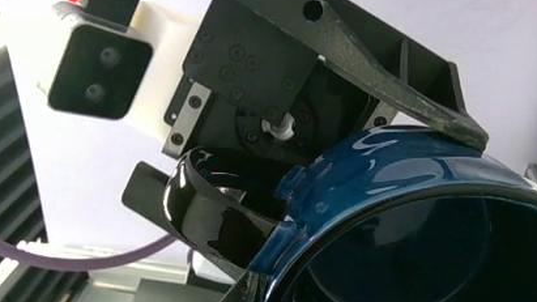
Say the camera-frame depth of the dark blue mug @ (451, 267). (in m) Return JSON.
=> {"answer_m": 0.192}
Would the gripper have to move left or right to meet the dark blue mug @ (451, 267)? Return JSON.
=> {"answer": "right"}
